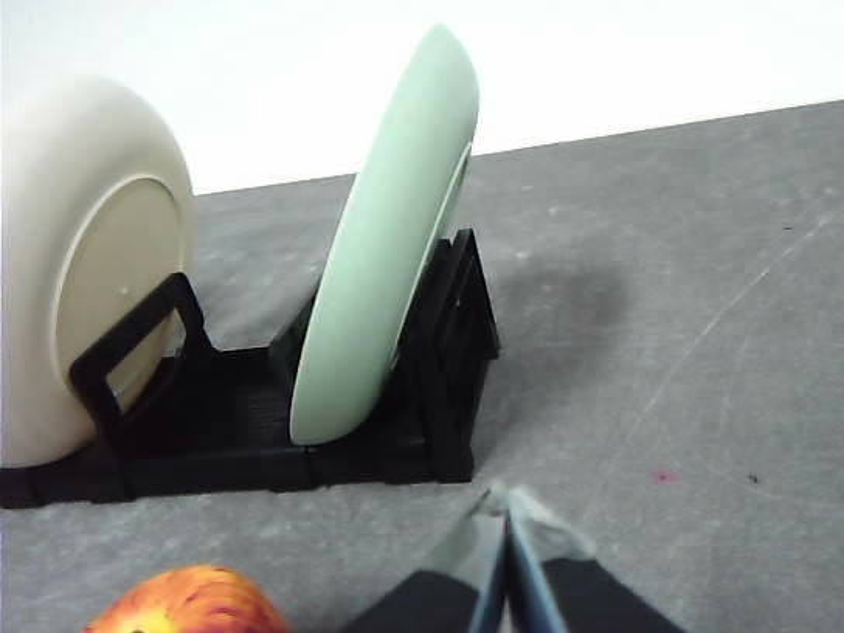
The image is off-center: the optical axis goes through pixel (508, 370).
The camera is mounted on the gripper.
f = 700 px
> position of the apple wrt camera, x right, y up, z backward, units centimetres?
(-9.2, -6.8, -20.4)
